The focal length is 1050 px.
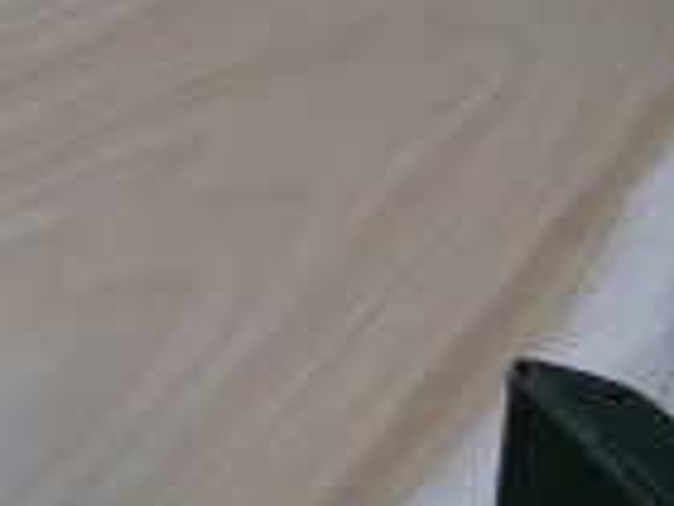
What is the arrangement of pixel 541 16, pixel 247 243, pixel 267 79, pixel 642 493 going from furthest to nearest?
pixel 541 16, pixel 267 79, pixel 247 243, pixel 642 493

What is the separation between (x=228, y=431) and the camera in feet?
0.558

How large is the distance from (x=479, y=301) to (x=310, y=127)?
2.01 inches

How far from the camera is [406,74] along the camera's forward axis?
259 millimetres

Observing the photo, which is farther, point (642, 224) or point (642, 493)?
point (642, 224)

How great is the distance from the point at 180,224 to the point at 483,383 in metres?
0.064

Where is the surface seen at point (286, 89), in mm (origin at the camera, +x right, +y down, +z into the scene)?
(-12, -35, 235)

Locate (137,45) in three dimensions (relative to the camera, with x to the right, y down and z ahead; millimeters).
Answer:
(-43, -44, 223)

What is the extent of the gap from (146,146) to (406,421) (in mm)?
72

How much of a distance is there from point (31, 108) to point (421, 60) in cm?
10.5

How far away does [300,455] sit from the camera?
0.174 meters

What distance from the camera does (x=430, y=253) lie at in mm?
221

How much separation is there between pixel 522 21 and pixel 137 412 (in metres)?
0.176

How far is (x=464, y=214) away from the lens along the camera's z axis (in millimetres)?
234

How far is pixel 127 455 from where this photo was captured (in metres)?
0.159

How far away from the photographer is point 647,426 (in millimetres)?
94

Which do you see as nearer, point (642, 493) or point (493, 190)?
point (642, 493)

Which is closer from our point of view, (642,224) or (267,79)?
(267,79)

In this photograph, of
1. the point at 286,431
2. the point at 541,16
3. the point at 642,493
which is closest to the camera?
the point at 642,493

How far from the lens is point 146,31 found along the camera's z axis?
22.7 cm

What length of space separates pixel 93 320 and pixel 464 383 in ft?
0.234

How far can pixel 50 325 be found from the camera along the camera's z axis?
167mm

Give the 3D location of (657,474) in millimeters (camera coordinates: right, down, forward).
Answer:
(24, 17, 84)
